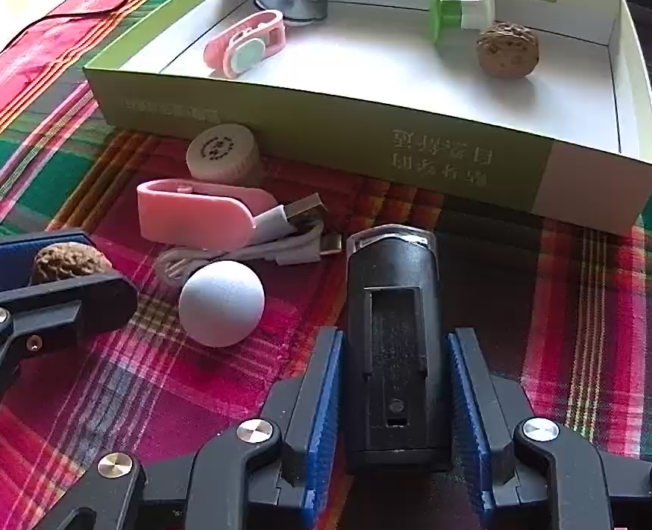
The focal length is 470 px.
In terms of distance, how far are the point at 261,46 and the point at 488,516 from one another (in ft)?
0.73

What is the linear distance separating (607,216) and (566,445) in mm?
96

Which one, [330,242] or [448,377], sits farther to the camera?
[330,242]

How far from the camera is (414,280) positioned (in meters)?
0.12

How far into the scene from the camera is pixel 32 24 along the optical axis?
1.144 ft

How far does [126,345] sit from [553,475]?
13.0 centimetres

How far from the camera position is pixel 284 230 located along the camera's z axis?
5.71 inches

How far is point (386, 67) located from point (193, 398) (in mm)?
171

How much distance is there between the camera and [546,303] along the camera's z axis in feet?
0.43

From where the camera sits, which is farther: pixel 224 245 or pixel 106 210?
pixel 106 210

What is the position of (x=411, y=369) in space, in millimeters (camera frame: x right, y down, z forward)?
(19, 25, 106)

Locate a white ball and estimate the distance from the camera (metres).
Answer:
(222, 293), 0.126 metres

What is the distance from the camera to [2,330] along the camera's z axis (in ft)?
0.31

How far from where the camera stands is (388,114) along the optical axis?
14.0cm

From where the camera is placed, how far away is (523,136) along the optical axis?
4.90 inches

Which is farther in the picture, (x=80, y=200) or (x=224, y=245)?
(x=80, y=200)

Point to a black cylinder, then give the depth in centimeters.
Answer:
(395, 346), 10.9 centimeters

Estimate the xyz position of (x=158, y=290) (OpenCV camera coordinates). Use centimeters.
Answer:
(-5.8, 0.9, 15.5)

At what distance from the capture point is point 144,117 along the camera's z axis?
196 mm
